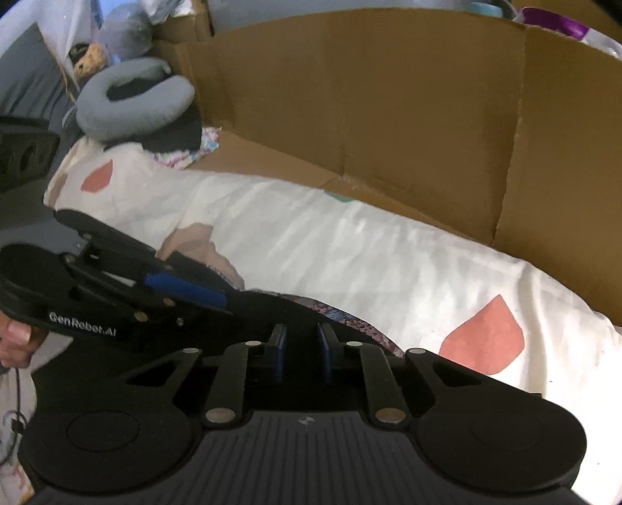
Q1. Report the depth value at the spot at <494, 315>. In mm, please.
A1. 185 mm

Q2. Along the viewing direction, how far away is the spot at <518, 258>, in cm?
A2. 22.9 cm

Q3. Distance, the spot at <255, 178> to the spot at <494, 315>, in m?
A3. 0.324 m

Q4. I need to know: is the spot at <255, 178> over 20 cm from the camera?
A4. yes

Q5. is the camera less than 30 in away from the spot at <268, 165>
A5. yes

